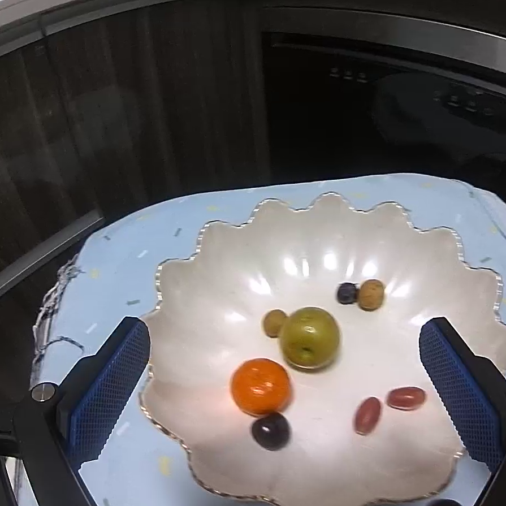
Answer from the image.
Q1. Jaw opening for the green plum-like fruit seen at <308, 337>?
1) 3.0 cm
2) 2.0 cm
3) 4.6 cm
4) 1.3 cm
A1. 3) 4.6 cm

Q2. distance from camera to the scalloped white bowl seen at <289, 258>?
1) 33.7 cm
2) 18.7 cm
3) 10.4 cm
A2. 1) 33.7 cm

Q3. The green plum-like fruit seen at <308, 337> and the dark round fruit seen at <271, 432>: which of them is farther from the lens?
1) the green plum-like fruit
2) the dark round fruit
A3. 1) the green plum-like fruit

